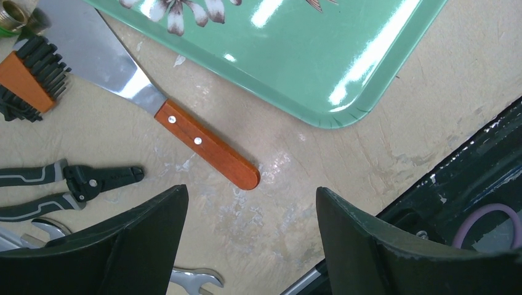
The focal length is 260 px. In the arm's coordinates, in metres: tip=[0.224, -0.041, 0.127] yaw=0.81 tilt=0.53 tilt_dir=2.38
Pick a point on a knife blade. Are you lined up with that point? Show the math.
Knife blade: at (98, 58)
Going straight down, the gripper lands at: (256, 137)
Error right in the image ≈ -0.140 m
Error up in the image ≈ 0.073 m
Image right, in the arm's axes = (cos(yaw), sin(yaw)) = (cos(0.81), sin(0.81)) = (0.689, 0.724)
Image up, in the arm's axes = (-sin(yaw), cos(yaw)) = (-0.724, 0.689)
Move = error right * image right + error up * image up = -0.140 * (0.689, 0.724) + 0.073 * (-0.724, 0.689) = (-0.149, -0.051) m
Target = tip + move = (0.224, -0.041) + (-0.149, -0.051) = (0.075, -0.092) m
Distance to move = sqrt((-0.149)^2 + (-0.051)^2) = 0.157 m
Lined up (within 0.02 m)? 0.157 >= 0.02, so no
